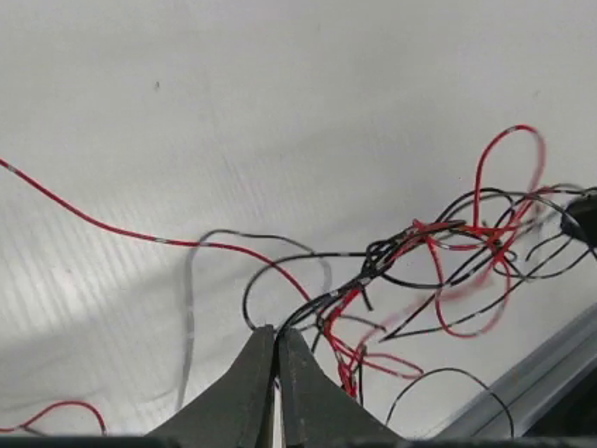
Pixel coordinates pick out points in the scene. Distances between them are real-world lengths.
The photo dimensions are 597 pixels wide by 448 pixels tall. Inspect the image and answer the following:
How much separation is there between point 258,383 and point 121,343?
0.171m

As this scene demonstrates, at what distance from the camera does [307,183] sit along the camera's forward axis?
319 millimetres

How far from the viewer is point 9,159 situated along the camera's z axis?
0.233m

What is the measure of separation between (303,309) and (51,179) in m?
0.146

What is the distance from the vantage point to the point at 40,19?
0.250 meters

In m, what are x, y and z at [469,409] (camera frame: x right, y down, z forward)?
(0.117, 0.129, 0.371)

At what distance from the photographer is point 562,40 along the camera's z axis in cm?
49.0

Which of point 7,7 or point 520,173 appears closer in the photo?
point 7,7

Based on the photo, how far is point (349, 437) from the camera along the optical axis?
7.4 centimetres

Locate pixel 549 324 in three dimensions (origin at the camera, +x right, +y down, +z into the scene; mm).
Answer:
(197, 80, 432)

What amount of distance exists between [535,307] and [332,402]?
1.250 feet

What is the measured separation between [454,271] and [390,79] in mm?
134

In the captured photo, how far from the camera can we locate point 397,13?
1.244 ft

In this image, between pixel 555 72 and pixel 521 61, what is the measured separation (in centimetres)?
4.6

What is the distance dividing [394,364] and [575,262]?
219 millimetres

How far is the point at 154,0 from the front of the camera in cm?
28.3

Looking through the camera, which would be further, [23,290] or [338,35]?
[338,35]

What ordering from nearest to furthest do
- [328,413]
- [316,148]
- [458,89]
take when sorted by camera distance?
[328,413] < [316,148] < [458,89]

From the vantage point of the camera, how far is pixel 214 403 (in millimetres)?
88

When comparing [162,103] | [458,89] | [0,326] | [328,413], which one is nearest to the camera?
[328,413]

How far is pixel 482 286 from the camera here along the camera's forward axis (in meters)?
0.391

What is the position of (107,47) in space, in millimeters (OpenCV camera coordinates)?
(-93, -84, 265)

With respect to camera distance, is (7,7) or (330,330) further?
(330,330)
